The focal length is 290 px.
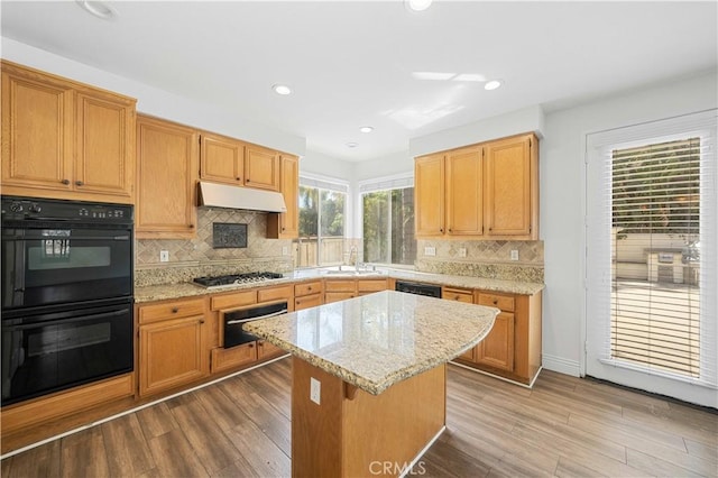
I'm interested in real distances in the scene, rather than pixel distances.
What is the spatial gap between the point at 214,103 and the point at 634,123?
4030mm

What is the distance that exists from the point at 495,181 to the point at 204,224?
325 cm

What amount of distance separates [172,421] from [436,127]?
12.5 ft

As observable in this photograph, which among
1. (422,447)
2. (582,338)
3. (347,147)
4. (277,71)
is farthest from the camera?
(347,147)

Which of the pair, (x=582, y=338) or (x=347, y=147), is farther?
(x=347, y=147)

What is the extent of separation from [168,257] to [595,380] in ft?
14.5

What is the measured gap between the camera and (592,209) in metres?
2.91

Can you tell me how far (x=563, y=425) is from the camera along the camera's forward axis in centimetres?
218

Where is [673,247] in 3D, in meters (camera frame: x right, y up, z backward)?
(2.72, -0.07, -2.52)

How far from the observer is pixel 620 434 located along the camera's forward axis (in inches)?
81.9

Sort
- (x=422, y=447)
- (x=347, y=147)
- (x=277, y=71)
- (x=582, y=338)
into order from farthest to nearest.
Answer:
(x=347, y=147) → (x=582, y=338) → (x=277, y=71) → (x=422, y=447)

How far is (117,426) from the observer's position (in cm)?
212

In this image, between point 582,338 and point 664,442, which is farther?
point 582,338

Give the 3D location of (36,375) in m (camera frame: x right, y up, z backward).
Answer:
(-2.10, -0.89, -1.90)

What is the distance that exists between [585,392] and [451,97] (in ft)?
9.81

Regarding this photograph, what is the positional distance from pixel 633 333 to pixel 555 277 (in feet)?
2.49

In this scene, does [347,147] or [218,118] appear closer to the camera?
[218,118]

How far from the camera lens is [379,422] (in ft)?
5.00

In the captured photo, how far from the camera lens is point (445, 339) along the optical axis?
1347 mm

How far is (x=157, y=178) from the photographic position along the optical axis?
8.83 ft

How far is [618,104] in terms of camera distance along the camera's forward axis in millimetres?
2768

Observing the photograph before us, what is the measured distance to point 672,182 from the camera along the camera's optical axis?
8.31ft

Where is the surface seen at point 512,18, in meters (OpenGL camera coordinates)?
(0.94, 1.35, -1.78)
